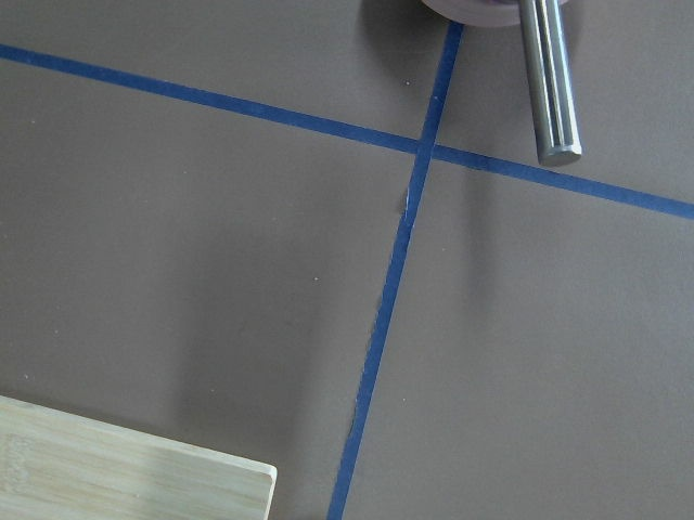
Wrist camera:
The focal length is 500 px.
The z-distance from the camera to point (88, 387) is 35 cm.
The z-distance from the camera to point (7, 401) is 34 cm.
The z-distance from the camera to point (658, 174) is 34 cm.
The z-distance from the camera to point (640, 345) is 33 cm.
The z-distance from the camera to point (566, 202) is 34 cm.
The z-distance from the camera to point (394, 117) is 34 cm.
